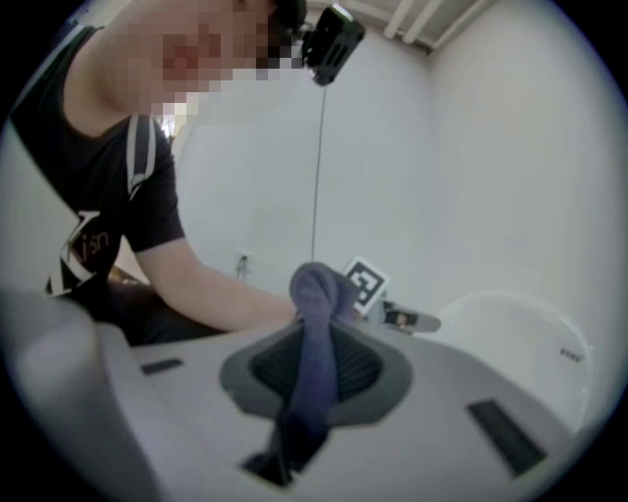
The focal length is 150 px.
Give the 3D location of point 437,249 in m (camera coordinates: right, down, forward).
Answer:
(0.658, 0.011, 0.678)

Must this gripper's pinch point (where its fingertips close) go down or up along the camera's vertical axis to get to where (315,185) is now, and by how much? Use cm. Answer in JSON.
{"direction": "up", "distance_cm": 34.7}

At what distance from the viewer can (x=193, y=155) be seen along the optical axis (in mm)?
578

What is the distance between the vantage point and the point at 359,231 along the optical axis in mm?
721

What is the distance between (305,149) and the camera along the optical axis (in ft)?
2.116

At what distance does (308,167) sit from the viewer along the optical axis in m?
0.660

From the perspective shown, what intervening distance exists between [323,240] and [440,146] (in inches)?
37.42

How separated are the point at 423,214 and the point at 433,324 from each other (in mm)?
746

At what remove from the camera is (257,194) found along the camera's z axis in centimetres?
66.5

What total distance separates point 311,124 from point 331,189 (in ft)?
1.204

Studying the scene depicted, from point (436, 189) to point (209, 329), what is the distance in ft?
3.660

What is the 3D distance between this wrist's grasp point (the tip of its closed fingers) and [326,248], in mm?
625

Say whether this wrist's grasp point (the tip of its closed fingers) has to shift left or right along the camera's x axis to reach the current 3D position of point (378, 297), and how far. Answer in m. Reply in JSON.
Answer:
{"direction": "right", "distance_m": 0.098}

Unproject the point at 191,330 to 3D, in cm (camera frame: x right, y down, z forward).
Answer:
(-22.6, 15.2, 20.2)

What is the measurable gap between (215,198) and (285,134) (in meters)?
0.473

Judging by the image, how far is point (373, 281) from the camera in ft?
0.695

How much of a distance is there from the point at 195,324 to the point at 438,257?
1.003 m

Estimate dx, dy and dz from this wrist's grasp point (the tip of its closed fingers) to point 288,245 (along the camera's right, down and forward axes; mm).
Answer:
(-126, -62, 608)

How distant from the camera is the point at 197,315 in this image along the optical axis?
196 mm

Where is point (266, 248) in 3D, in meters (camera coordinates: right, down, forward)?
(-0.245, 0.005, 0.710)

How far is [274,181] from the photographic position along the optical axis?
660 mm

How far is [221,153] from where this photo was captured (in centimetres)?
60.6
